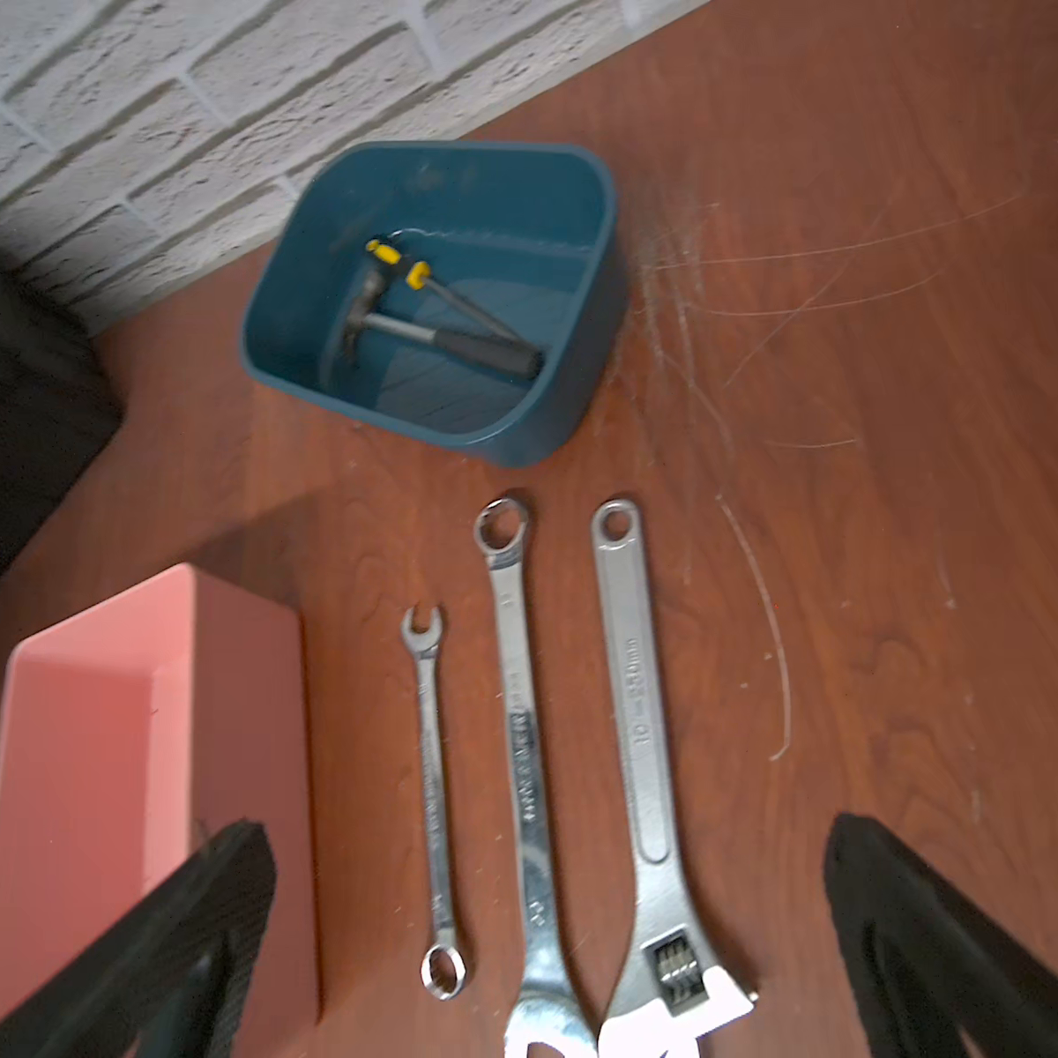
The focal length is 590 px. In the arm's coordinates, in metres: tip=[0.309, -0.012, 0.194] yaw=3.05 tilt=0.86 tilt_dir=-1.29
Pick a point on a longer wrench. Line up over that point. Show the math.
Longer wrench: at (548, 1019)
Going straight down, the gripper lands at: (730, 783)
Offset right in the picture ≈ -0.084 m
Offset up in the picture ≈ -0.091 m
Picture right, in the arm's axes = (cos(yaw), sin(yaw)) = (cos(3.05), sin(3.05)) = (-0.996, 0.091)
Picture up, in the arm's axes = (-sin(yaw), cos(yaw)) = (-0.091, -0.996)
Move = offset right × picture right + offset up × picture up = -0.084 × (-0.996, 0.091) + (-0.091) × (-0.091, -0.996) = (0.092, 0.083) m
Goal = tip + move = (0.309, -0.012) + (0.092, 0.083) = (0.401, 0.071) m
Length of the move = √(0.092² + 0.083²) = 0.124 m
Lined up to begin with (within 0.02 m)? 0.124 ≥ 0.02, so no
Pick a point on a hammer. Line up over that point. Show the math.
Hammer: at (513, 358)
Going straight down, the gripper lands at: (730, 783)
Offset right in the picture ≈ -0.105 m
Offset up in the picture ≈ 0.218 m
Picture right, in the arm's axes = (cos(yaw), sin(yaw)) = (cos(3.05), sin(3.05)) = (-0.996, 0.091)
Picture up, in the arm's axes = (-sin(yaw), cos(yaw)) = (-0.091, -0.996)
Move = offset right × picture right + offset up × picture up = -0.105 × (-0.996, 0.091) + 0.218 × (-0.091, -0.996) = (0.085, -0.227) m
Goal = tip + move = (0.309, -0.012) + (0.085, -0.227) = (0.394, -0.239) m
Length of the move = √(0.085² + (-0.227)²) = 0.242 m
Lined up to begin with (within 0.02 m)? 0.242 ≥ 0.02, so no
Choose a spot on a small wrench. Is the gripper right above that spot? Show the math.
Small wrench: at (443, 960)
Going straight down, the gripper lands at: (730, 783)
Offset right in the picture ≈ -0.143 m
Offset up in the picture ≈ -0.078 m
Picture right, in the arm's axes = (cos(yaw), sin(yaw)) = (cos(3.05), sin(3.05)) = (-0.996, 0.091)
Picture up, in the arm's axes = (-sin(yaw), cos(yaw)) = (-0.091, -0.996)
Move = offset right × picture right + offset up × picture up = -0.143 × (-0.996, 0.091) + (-0.078) × (-0.091, -0.996) = (0.150, 0.065) m
Goal = tip + move = (0.309, -0.012) + (0.150, 0.065) = (0.459, 0.053) m
Length of the move = √(0.150² + 0.065²) = 0.163 m
Lined up (within 0.02 m)? 0.163 ≥ 0.02, so no
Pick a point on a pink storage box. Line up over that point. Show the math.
Pink storage box: at (154, 696)
Going straight down, the gripper lands at: (730, 783)
Offset right in the picture ≈ -0.372 m
Offset up in the picture ≈ 0.041 m
Picture right, in the arm's axes = (cos(yaw), sin(yaw)) = (cos(3.05), sin(3.05)) = (-0.996, 0.091)
Picture up, in the arm's axes = (-sin(yaw), cos(yaw)) = (-0.091, -0.996)
Move = offset right × picture right + offset up × picture up = -0.372 × (-0.996, 0.091) + 0.041 × (-0.091, -0.996) = (0.367, -0.075) m
Goal = tip + move = (0.309, -0.012) + (0.367, -0.075) = (0.676, -0.087) m
Length of the move = √(0.367² + (-0.075)²) = 0.375 m
Lined up to begin with (within 0.02 m)? 0.375 ≥ 0.02, so no
